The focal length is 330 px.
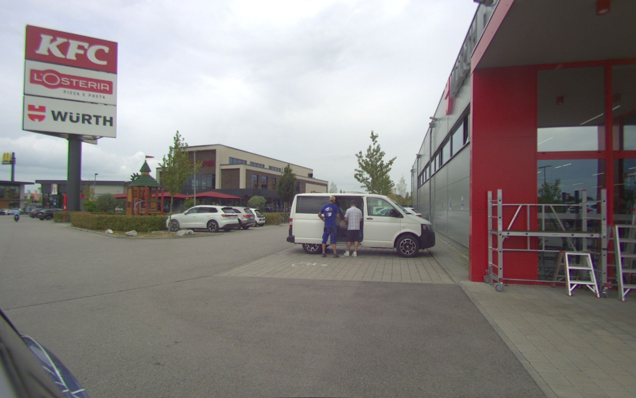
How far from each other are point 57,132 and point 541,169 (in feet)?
139

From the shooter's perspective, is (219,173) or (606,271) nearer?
(606,271)

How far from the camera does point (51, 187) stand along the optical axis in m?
61.7

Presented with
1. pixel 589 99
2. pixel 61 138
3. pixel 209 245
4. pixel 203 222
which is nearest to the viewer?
pixel 589 99

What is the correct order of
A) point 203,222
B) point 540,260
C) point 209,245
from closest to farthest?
point 540,260 < point 209,245 < point 203,222

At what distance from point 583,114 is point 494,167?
5474 millimetres

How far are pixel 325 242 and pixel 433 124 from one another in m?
12.7

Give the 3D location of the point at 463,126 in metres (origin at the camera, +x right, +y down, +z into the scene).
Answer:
(5.15, -2.36, 11.31)

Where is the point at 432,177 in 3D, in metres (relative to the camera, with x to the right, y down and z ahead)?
(7.10, -1.19, 19.68)

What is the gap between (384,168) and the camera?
59.3 ft

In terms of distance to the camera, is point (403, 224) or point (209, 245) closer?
point (403, 224)

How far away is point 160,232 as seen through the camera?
21596mm

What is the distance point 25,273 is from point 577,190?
1177 centimetres

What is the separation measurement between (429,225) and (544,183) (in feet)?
14.3

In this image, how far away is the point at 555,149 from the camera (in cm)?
611

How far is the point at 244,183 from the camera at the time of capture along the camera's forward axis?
41165 mm

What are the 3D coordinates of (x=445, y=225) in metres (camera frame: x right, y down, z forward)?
(5.71, 1.14, 14.29)

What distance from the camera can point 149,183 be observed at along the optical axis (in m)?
25.8

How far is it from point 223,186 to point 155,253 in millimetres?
32005

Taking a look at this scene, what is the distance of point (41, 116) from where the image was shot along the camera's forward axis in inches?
1332

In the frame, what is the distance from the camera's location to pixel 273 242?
14537 millimetres

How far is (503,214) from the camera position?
558 centimetres
